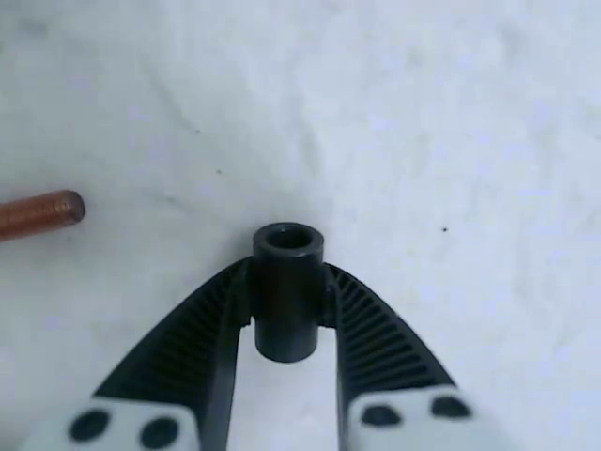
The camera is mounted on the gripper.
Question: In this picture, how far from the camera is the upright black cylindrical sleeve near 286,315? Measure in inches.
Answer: Somewhere near 4.7in.

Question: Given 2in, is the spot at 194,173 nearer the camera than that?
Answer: No.

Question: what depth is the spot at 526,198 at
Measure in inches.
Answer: Around 5.1in.

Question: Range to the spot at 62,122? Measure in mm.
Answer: The camera is 116mm from the spot at 62,122.

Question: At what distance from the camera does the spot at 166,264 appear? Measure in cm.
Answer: Close to 13.2cm.

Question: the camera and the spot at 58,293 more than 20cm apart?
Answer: No.

